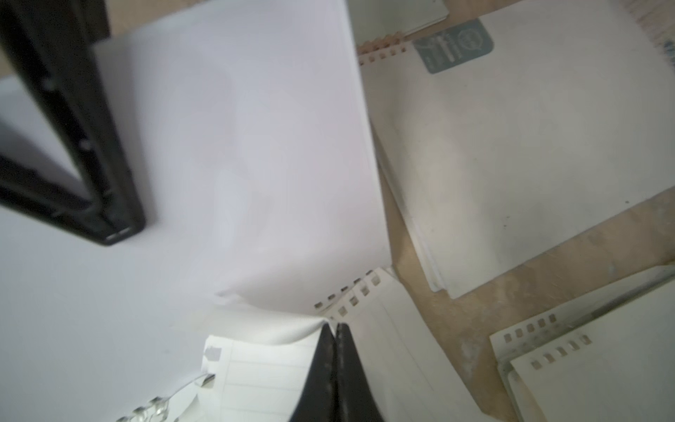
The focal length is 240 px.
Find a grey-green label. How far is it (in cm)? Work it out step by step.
Location: (452, 48)
Edge pixels: (447, 28), (461, 64)
Size in pixels = sqrt((461 - 447)^2 + (64 - 28)^2) = 39 px
Physical size: about 3.4 cm
Depth = focal length * physical size / size in pixels = 240 * 3.4 / 39 = 20.9 cm
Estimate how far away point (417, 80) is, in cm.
19.4
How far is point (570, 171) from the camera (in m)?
0.190
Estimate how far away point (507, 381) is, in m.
0.164
